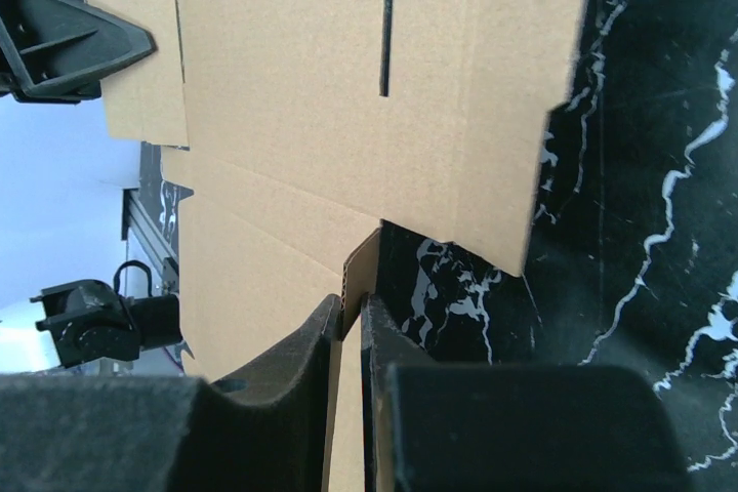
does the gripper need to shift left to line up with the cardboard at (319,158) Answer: Yep.
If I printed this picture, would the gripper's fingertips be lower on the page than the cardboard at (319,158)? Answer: Yep.
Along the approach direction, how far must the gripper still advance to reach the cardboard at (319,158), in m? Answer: Around 0.090 metres to go.
